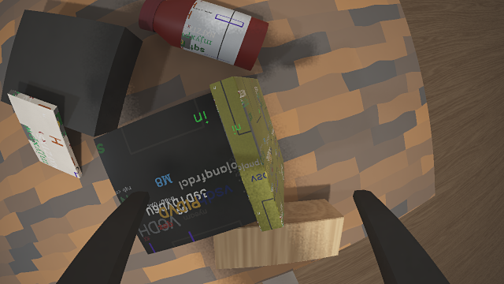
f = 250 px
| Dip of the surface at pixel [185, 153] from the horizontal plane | 0 deg |
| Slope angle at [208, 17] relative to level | 8 deg |
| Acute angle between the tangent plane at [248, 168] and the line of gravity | 74 deg |
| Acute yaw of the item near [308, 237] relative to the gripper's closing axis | 0 deg |
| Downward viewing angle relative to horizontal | 78 deg |
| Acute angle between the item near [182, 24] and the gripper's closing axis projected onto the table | 19 deg |
